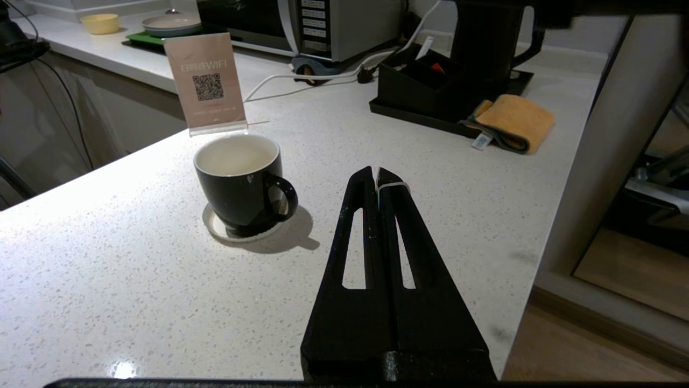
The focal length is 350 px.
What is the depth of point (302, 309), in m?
0.339
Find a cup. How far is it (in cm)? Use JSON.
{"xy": [238, 163], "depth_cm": 41.5}
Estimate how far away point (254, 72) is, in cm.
85.8
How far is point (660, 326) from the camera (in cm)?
109.0
